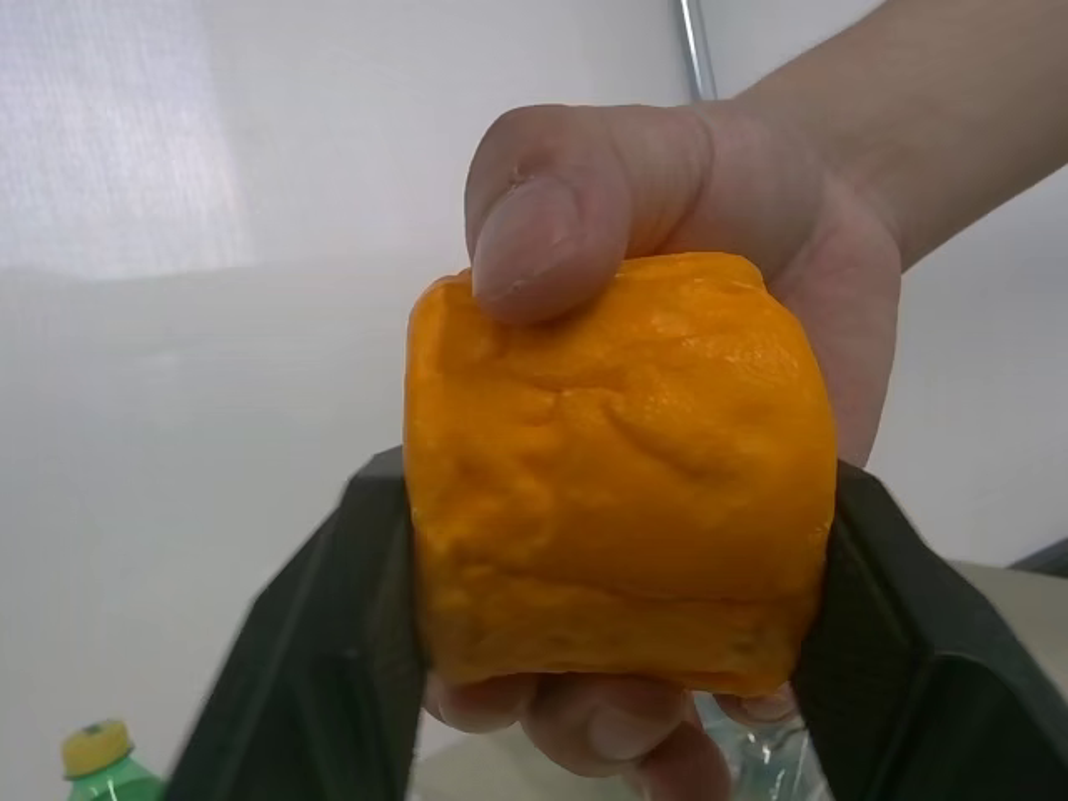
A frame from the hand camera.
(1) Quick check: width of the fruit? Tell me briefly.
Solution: 4.8 centimetres wide.
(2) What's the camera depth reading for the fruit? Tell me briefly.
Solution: That's 7.1 centimetres.
